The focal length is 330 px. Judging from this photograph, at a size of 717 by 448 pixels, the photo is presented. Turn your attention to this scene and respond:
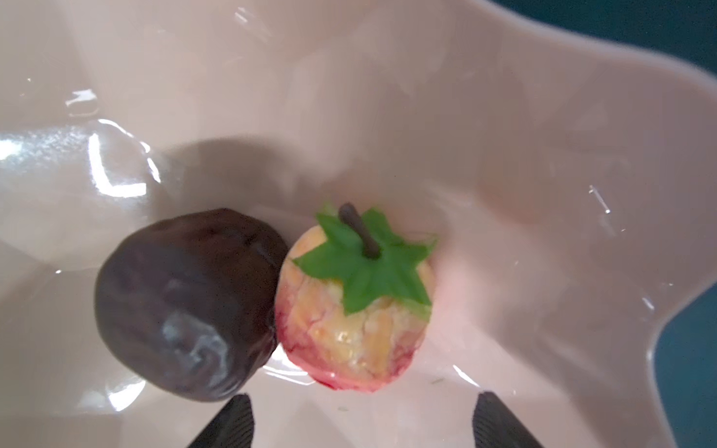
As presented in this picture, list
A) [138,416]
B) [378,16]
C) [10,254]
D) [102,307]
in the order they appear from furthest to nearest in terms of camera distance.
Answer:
[138,416] > [10,254] > [102,307] > [378,16]

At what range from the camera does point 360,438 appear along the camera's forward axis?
0.456ft

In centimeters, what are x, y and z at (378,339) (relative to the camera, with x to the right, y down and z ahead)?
(0.5, 2.9, 8.7)

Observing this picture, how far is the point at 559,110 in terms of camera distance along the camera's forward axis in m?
0.067

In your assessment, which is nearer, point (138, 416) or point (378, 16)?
point (378, 16)

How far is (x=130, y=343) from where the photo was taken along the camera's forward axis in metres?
0.095

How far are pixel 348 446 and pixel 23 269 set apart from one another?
0.145 m

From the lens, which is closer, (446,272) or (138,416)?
(446,272)

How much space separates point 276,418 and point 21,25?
14.8 centimetres

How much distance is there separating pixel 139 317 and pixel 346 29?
0.091 metres

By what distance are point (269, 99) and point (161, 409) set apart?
0.447 feet

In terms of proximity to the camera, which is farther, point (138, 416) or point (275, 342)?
point (138, 416)

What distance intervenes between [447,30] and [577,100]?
0.028 meters

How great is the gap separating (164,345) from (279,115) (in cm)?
7.2

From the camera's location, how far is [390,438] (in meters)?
0.136

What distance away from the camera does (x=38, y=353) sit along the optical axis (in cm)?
13.0

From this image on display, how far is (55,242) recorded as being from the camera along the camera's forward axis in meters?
0.121

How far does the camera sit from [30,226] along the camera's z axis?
4.50 inches

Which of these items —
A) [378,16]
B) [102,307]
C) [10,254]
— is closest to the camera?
[378,16]

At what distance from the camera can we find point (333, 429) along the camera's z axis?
14.1 cm

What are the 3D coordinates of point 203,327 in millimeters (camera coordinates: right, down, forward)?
(-44, 28, 92)

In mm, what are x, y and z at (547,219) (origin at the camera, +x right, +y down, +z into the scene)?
(47, -1, 83)

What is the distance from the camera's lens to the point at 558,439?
0.103 metres
